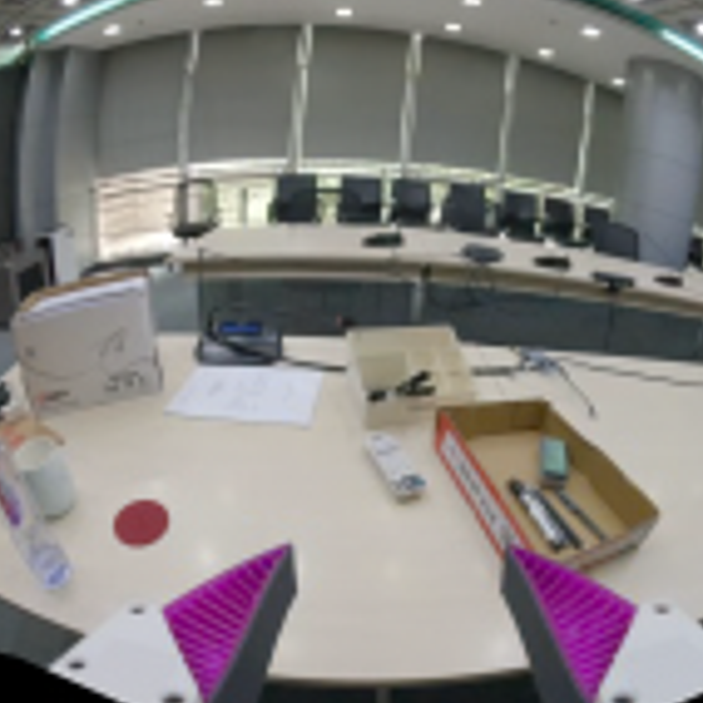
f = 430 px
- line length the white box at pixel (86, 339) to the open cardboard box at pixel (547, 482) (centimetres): 87.2
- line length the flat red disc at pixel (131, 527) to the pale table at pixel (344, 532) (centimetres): 30.8
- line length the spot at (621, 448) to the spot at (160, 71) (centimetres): 578.7
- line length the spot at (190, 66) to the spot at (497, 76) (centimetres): 390.3
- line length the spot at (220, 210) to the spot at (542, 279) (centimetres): 420.2
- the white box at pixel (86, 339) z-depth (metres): 0.730
